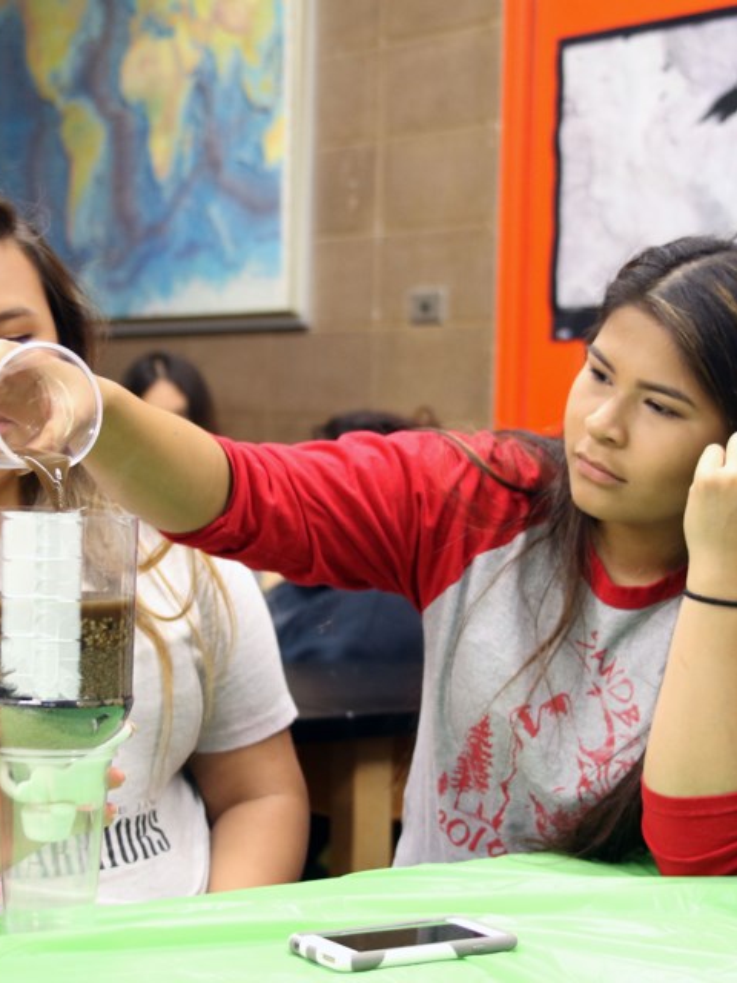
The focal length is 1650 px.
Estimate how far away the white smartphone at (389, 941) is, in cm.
101.8
